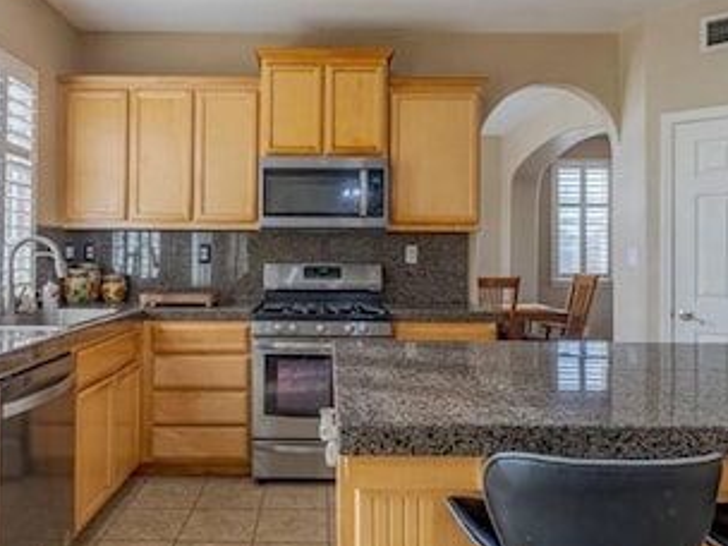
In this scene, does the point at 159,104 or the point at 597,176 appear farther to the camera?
the point at 597,176

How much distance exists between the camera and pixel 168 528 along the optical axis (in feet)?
9.93

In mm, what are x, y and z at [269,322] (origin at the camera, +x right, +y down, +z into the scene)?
(-527, 262, 3620)

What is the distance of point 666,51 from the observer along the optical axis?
3.95 meters

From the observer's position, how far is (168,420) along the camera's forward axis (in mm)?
3670

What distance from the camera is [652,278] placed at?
404cm

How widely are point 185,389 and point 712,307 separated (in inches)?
115

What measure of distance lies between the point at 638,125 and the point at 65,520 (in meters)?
3.70

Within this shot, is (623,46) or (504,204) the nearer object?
(623,46)

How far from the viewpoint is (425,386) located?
157 centimetres

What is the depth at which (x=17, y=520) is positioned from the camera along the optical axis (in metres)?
2.09

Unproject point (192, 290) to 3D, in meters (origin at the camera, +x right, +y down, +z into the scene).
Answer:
(-1.10, 0.11, 4.17)

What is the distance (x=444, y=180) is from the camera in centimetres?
402

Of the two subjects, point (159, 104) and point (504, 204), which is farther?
point (504, 204)

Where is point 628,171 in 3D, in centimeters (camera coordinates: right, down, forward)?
(164, -65, 429)

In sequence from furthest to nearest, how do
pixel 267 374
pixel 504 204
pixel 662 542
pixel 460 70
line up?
pixel 504 204 → pixel 460 70 → pixel 267 374 → pixel 662 542

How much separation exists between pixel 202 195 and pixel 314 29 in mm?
1251

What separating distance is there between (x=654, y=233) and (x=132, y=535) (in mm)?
3226

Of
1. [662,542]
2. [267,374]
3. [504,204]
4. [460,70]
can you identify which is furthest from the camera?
[504,204]

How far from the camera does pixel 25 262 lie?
138 inches

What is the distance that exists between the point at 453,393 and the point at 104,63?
3657 millimetres

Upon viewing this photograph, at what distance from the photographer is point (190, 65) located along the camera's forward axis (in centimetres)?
419

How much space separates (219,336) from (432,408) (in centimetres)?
250
